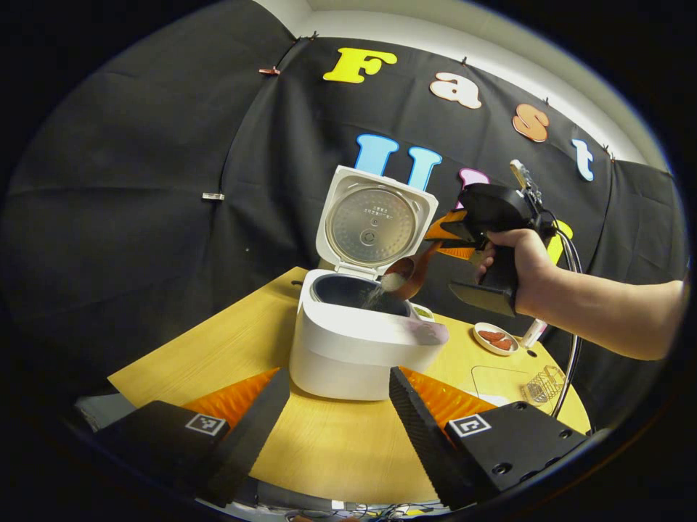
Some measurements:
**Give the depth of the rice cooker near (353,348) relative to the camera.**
26.8 centimetres

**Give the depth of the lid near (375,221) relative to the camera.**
49.8 centimetres

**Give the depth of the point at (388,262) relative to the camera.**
53.4 centimetres

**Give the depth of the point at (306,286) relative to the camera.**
42.0 centimetres

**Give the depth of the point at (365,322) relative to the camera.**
28.7 centimetres

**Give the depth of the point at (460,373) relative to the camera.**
45.8 centimetres

